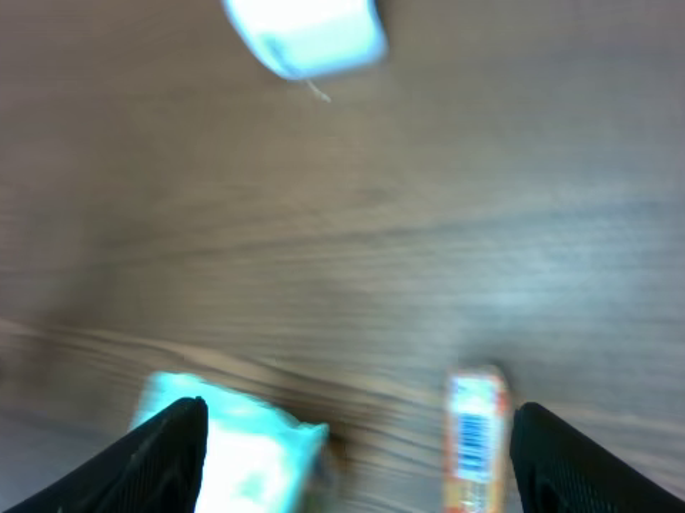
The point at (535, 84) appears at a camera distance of 285 mm.
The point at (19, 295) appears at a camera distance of 418 mm.
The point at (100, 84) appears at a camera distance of 433 mm.
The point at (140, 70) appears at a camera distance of 418 mm.
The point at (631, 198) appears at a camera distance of 253 mm.
